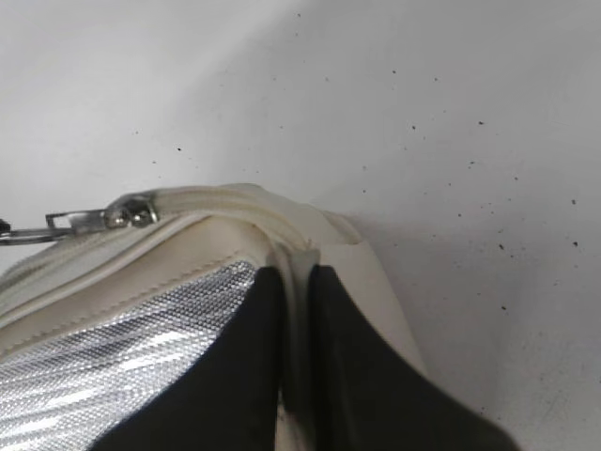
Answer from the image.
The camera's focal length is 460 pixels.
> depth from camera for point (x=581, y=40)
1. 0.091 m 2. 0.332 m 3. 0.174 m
3. 0.174 m
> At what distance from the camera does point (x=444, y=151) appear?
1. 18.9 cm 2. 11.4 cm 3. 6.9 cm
1. 18.9 cm
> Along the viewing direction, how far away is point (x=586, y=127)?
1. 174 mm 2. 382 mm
1. 174 mm
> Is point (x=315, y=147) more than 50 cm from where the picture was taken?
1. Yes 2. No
2. No
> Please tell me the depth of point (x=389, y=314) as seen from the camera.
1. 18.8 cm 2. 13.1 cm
1. 18.8 cm
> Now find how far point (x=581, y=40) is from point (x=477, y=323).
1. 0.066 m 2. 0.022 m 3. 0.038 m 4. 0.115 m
4. 0.115 m
